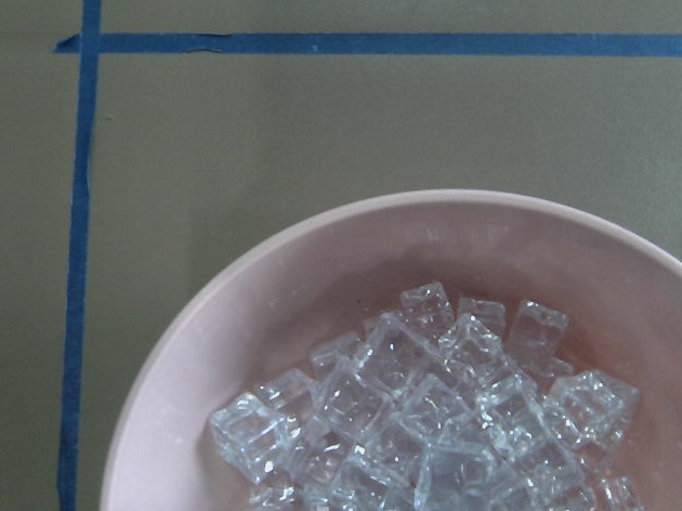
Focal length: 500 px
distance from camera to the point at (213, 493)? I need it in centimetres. 19.8
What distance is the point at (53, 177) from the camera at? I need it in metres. 0.253
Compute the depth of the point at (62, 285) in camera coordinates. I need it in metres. 0.253
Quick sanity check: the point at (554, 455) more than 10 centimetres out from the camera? yes
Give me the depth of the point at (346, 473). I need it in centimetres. 18.5
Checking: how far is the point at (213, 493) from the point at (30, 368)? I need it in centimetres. 12.7
